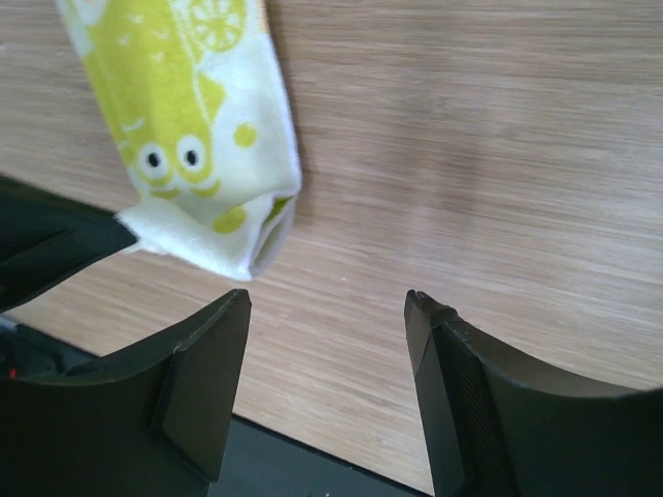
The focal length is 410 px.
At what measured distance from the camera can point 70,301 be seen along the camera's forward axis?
1.243ft

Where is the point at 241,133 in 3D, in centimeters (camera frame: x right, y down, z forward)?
(-5.3, -6.7, 23.5)

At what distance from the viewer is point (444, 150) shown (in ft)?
0.682

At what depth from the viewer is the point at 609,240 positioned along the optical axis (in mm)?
191

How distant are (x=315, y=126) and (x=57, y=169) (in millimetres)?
236

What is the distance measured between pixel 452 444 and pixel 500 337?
15.0 cm

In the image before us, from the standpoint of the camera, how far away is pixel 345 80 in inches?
8.52

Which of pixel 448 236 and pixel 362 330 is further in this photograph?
pixel 362 330

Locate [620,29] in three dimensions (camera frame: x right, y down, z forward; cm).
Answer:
(11.9, -9.0, 16.6)

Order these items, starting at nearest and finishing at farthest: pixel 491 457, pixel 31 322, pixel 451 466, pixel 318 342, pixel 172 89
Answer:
pixel 491 457 → pixel 451 466 → pixel 172 89 → pixel 318 342 → pixel 31 322

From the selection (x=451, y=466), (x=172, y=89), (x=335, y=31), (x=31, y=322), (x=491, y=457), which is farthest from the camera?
(x=31, y=322)

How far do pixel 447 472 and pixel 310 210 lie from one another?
0.176m

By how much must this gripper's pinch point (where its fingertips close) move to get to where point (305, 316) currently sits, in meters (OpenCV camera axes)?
(-0.016, 0.028, 0.127)

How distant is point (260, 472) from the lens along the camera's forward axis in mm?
341

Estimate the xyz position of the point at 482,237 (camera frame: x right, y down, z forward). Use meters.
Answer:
(0.079, -0.006, 0.214)

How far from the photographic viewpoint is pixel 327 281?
260 millimetres

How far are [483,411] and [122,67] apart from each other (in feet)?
0.913

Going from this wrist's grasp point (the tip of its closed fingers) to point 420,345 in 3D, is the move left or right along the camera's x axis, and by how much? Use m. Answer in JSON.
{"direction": "right", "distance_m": 0.030}

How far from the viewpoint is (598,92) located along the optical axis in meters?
0.175

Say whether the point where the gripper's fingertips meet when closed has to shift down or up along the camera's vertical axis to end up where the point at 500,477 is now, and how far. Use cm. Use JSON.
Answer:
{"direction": "down", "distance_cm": 2.3}

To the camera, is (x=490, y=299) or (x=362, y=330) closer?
(x=490, y=299)

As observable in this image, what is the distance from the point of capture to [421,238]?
227 millimetres

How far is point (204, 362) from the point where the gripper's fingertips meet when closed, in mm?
61

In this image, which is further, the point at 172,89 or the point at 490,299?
the point at 172,89

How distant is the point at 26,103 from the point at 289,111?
0.243 meters

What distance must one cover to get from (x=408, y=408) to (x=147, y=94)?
0.857 ft

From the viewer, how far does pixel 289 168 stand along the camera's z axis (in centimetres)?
23.1
